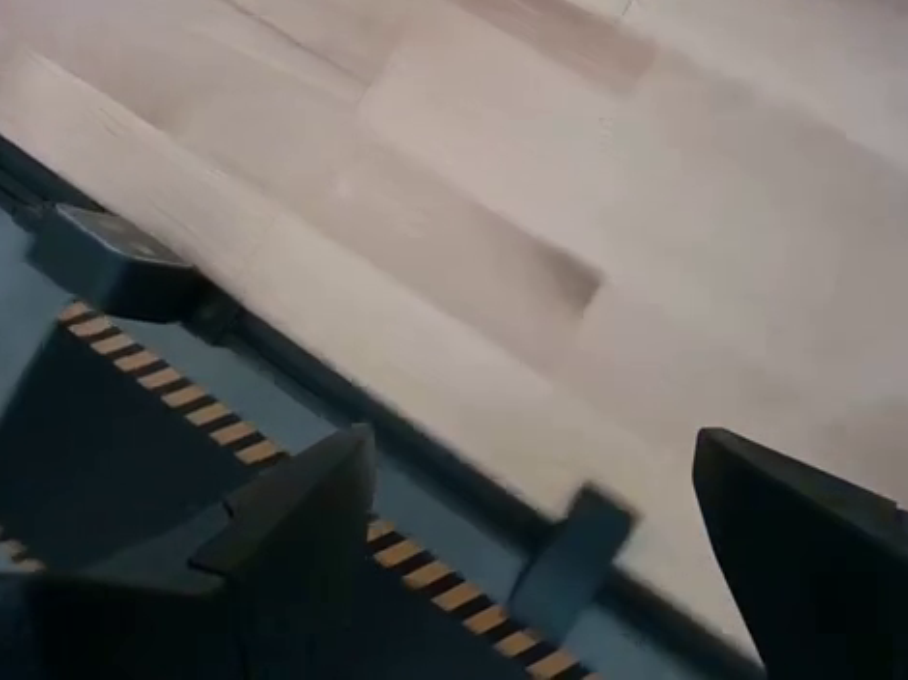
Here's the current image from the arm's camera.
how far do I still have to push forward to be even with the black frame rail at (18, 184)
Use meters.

0.217 meters

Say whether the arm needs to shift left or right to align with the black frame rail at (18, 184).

Left

